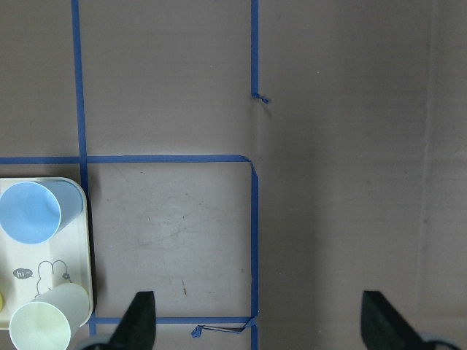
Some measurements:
Prompt: how far left or right do the fingers have to go to be in line with the cup located at [46, 322]
I need it in millimetres. Answer in JSON. Use signs: + is right.
Response: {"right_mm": -279}

Prompt: How far above or below the gripper's pointing line is the cup located at [46, 322] in the wrist camera image? I need it in millimetres. Answer in JSON. Count down as positive.
Response: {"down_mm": 181}

Prompt: Estimate how much forward motion is left before the fingertips draw level with the cup located at [46, 322]. I need it in millimetres. Answer in JSON.
Response: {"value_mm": 290}

